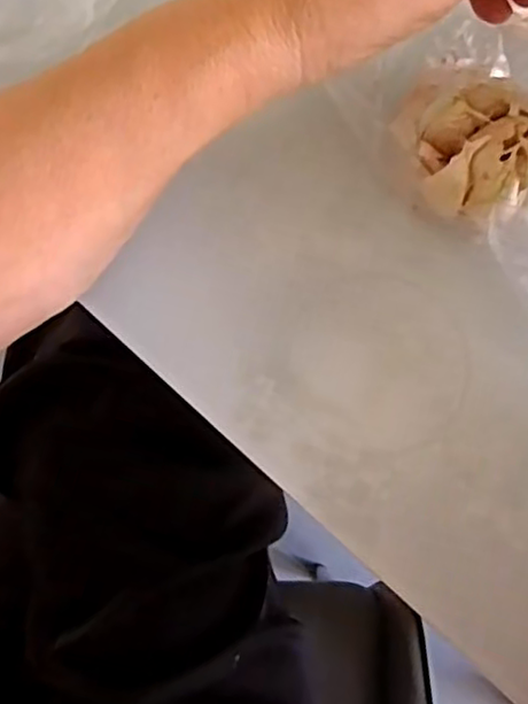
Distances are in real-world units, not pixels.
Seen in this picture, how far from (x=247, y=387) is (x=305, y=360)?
2.5 cm

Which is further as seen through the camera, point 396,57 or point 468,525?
point 396,57

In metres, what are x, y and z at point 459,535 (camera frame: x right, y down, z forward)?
(0.070, 0.066, 0.256)

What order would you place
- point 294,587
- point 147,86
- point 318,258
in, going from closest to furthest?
1. point 147,86
2. point 318,258
3. point 294,587

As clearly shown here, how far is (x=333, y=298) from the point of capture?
0.278 meters

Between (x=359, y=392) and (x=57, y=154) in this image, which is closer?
(x=57, y=154)

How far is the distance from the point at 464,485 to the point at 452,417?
0.98 inches

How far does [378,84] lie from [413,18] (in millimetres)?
75

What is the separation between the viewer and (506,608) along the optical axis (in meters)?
0.253

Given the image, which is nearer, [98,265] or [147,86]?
[147,86]

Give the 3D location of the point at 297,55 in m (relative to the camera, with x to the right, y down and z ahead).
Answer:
(0.011, -0.092, 0.220)

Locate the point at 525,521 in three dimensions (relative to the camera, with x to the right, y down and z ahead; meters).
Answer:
(0.094, 0.061, 0.257)

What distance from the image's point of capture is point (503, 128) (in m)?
0.251

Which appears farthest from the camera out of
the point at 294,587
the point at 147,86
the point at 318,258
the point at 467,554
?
the point at 294,587

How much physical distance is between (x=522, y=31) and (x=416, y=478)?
0.595 ft

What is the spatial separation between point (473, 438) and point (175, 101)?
158 millimetres

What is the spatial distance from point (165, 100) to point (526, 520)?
0.191m

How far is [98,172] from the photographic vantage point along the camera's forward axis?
0.766 feet

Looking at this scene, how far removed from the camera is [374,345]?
0.273 meters

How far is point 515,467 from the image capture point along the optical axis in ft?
0.857

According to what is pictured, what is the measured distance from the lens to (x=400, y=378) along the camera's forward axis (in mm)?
270

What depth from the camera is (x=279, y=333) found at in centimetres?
27.6

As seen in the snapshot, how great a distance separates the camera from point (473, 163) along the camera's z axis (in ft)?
0.836
